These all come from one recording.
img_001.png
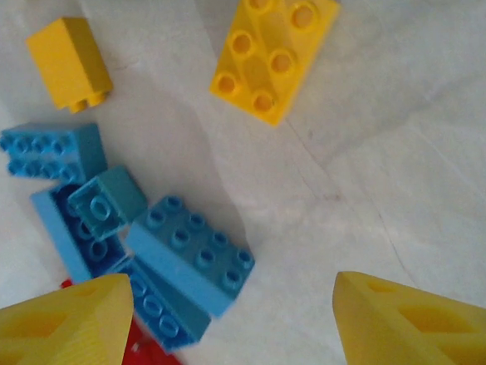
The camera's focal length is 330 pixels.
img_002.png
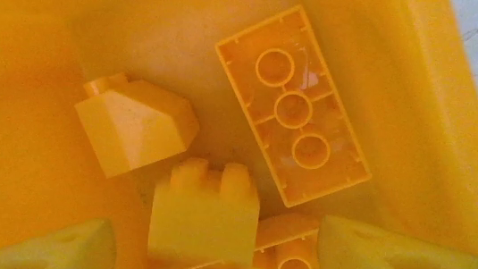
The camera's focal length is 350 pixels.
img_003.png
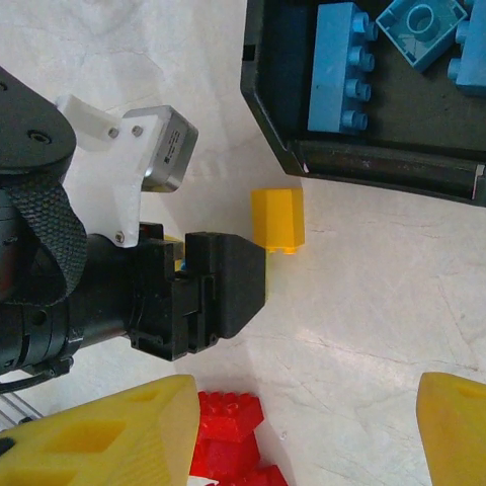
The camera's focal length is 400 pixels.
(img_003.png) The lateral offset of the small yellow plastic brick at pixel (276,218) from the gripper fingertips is 1.7 cm left.
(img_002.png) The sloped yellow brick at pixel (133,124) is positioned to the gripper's left.
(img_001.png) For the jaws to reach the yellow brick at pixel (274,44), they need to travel 1.5 cm right, 6.0 cm up and 5.5 cm forward.
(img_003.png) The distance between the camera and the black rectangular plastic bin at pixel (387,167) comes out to 19.6 cm.
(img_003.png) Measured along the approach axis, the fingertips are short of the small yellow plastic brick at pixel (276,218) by 17.3 cm.
